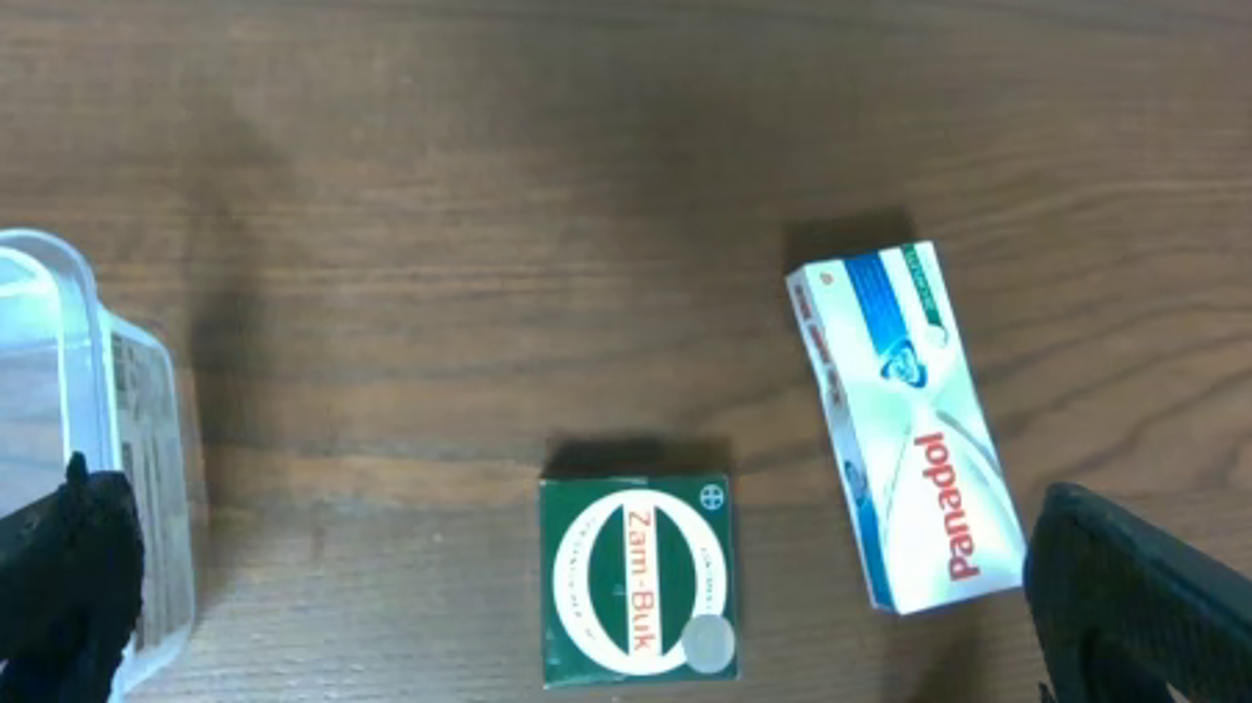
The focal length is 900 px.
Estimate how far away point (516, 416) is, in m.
0.32
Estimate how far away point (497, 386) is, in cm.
32.5
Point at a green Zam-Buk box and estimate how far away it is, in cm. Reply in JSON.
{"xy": [635, 532], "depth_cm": 29.0}
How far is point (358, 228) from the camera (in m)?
0.34
